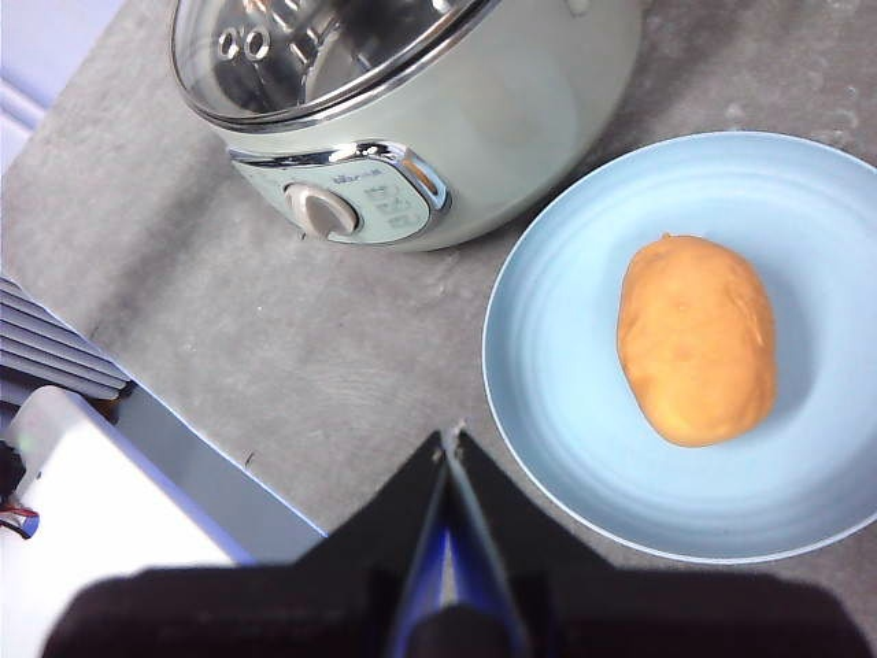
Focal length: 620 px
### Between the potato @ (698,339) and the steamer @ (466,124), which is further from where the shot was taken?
The steamer

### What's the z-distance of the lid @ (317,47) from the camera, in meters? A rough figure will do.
About 0.41 meters

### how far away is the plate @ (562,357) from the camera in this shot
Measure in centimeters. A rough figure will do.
About 32 centimeters

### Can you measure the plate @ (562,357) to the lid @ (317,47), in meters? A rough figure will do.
About 0.26 meters

